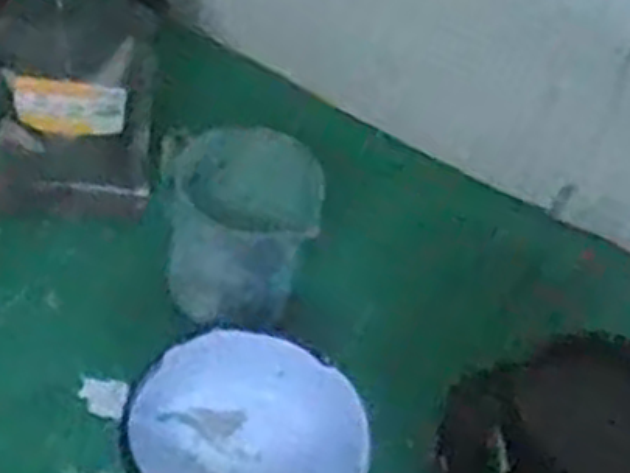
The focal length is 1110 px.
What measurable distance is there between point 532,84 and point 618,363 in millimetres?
331

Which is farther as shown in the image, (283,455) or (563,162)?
(563,162)

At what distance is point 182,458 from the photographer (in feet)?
1.96

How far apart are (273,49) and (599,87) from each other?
28.0 cm

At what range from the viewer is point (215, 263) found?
2.229ft

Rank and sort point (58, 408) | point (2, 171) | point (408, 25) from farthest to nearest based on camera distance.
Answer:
point (408, 25), point (2, 171), point (58, 408)

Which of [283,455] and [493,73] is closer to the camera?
[283,455]

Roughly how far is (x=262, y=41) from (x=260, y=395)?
408 millimetres

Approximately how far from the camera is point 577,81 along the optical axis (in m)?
0.80

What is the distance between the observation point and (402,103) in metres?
0.90

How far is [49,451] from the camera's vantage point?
66.9cm

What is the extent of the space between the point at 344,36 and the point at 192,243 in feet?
0.92

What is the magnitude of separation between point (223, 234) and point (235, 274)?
1.03 inches

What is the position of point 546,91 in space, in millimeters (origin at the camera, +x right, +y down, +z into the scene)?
(169, -107, 822)

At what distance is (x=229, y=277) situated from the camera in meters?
0.68

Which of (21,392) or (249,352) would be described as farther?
(21,392)

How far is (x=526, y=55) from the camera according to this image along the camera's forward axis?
0.81 meters

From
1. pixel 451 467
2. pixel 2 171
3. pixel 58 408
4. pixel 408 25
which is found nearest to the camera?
pixel 451 467

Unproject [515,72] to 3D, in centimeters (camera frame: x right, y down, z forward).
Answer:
(14.8, -12.1, 82.8)

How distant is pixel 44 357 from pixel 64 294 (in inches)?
1.88

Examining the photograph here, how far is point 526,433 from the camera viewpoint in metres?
0.56

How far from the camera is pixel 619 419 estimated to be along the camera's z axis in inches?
21.41

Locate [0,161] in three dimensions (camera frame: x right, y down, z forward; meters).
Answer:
(-0.222, -0.053, 0.770)
